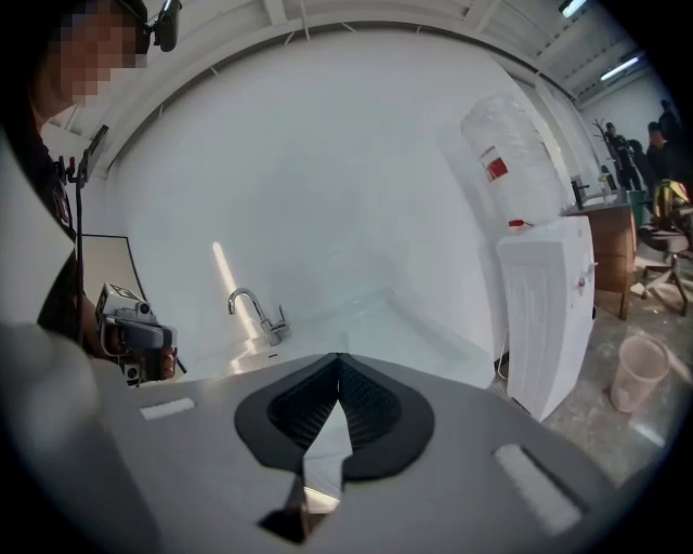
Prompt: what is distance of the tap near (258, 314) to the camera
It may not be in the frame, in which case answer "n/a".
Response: About 61 centimeters

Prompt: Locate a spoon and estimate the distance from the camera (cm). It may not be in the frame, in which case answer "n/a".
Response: n/a

